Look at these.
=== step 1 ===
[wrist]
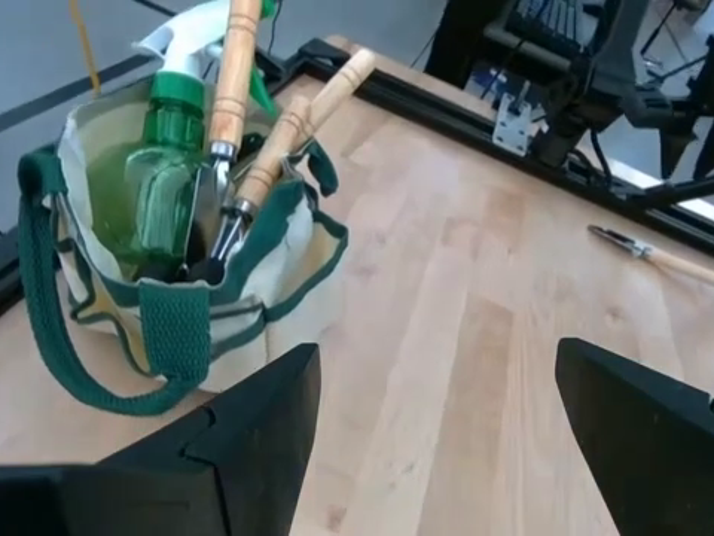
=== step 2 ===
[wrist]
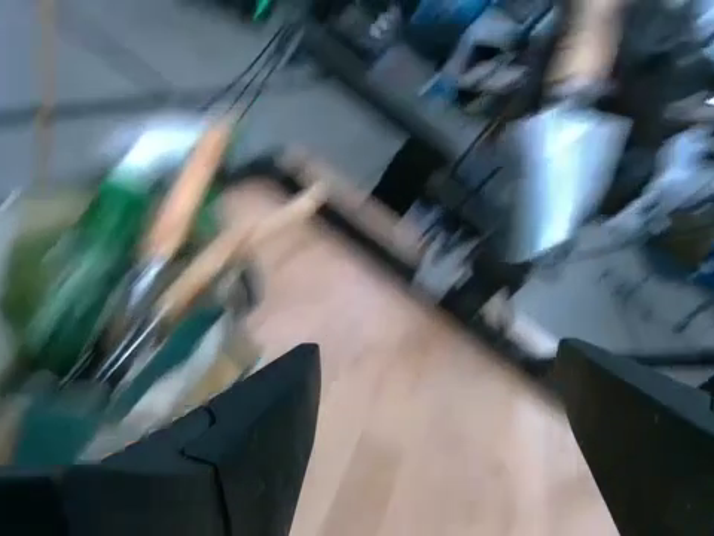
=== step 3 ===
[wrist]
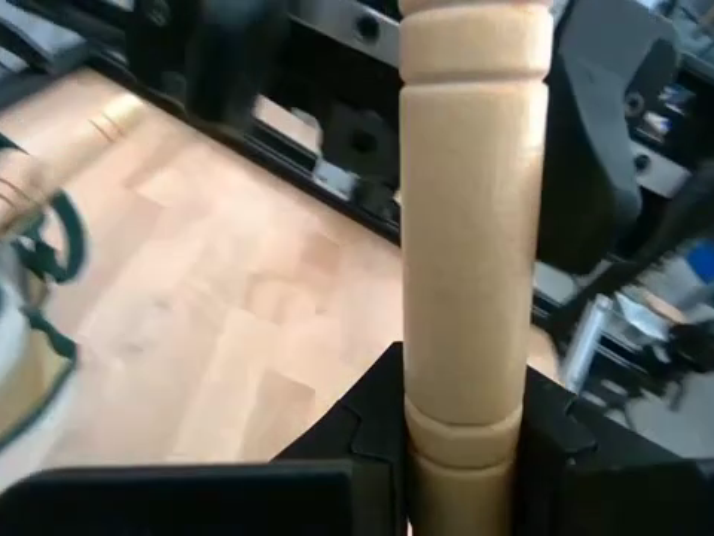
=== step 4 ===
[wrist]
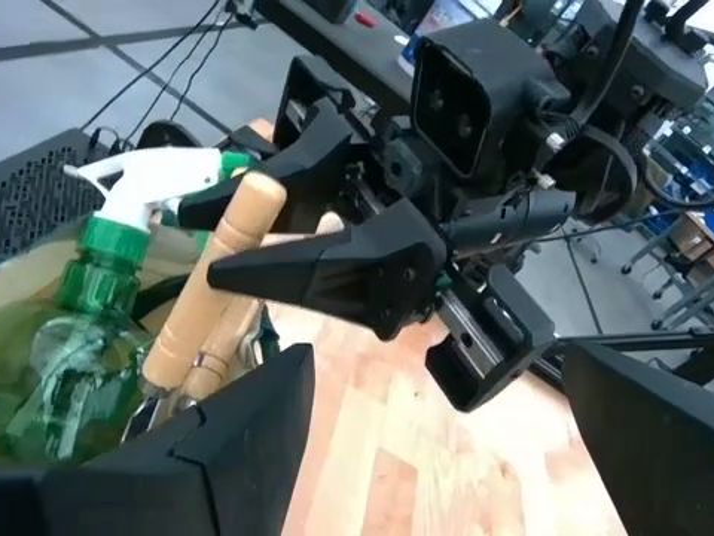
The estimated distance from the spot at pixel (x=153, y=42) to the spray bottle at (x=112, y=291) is 290.3 cm.
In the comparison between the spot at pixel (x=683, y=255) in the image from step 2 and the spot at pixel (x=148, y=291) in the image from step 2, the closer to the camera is the spot at pixel (x=148, y=291) in the image from step 2.
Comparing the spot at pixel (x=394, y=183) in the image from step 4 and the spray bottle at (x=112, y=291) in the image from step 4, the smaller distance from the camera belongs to the spot at pixel (x=394, y=183) in the image from step 4.
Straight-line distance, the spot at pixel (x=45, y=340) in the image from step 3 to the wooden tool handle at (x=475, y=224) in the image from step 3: 23.0 cm.
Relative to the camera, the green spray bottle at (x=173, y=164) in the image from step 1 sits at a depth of 27.9 cm.
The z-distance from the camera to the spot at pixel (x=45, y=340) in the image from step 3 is 22.5 cm.
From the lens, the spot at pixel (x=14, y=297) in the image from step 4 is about 21.2 cm away.
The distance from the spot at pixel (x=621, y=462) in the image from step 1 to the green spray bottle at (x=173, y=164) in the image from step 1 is 26.6 cm.
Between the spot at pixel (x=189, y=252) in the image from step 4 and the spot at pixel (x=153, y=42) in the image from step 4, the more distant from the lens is the spot at pixel (x=153, y=42) in the image from step 4.
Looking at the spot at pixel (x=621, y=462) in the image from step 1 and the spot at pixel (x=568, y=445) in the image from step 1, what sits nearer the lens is the spot at pixel (x=621, y=462) in the image from step 1.
